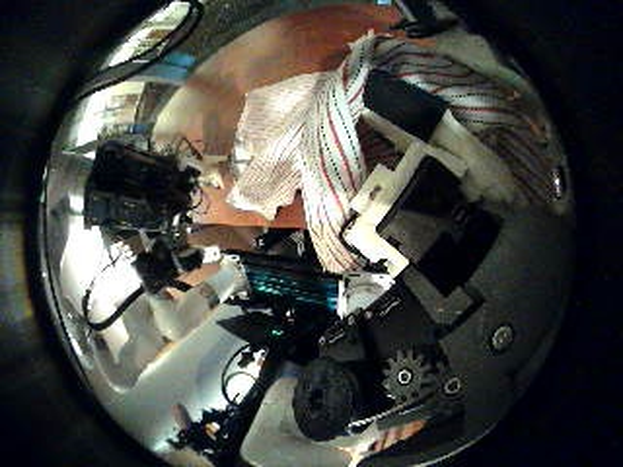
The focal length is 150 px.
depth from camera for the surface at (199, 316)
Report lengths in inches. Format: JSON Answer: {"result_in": 12.7}
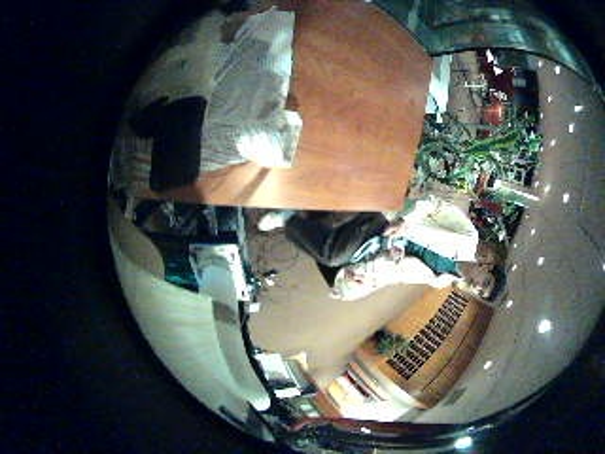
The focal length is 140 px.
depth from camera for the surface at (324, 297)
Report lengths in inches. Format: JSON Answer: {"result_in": 58.3}
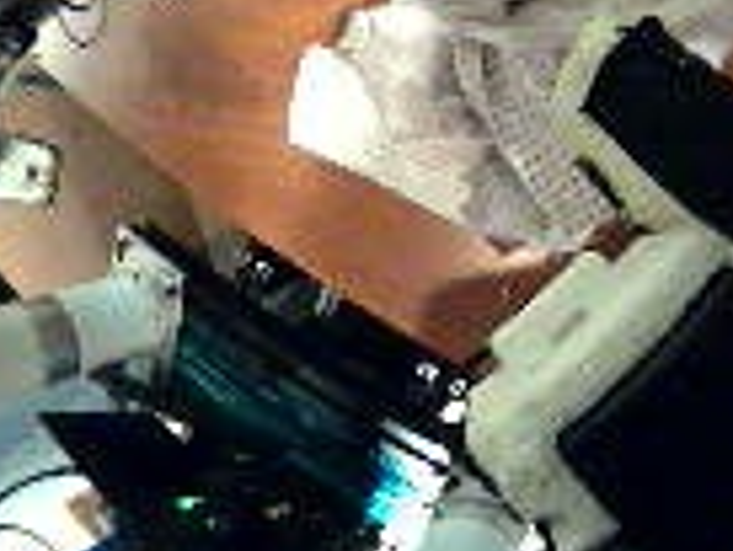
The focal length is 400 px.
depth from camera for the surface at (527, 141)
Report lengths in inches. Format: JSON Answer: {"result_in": 8.5}
